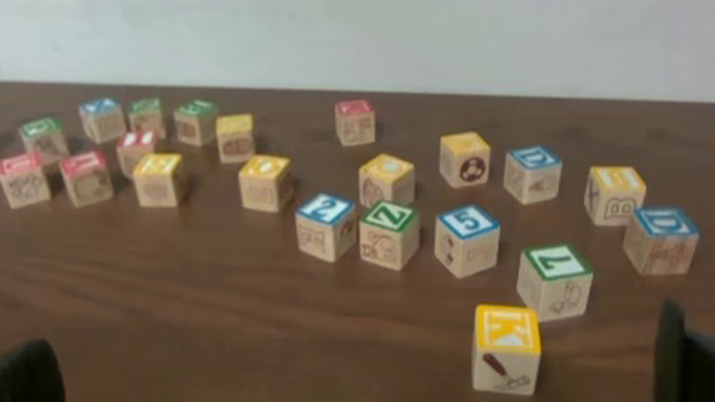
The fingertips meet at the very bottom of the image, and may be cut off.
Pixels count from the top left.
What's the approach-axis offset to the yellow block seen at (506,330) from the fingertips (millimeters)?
Around 163 millimeters.

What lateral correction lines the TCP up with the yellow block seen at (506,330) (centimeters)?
7.7 centimeters right.

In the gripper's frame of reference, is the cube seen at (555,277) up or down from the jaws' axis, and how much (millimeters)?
114 millimeters down.

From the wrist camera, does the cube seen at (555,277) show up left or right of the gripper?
Right.

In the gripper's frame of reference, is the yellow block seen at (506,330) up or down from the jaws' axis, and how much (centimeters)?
12.0 centimeters down.

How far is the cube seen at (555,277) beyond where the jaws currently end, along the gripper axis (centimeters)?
Around 20.0 centimeters.

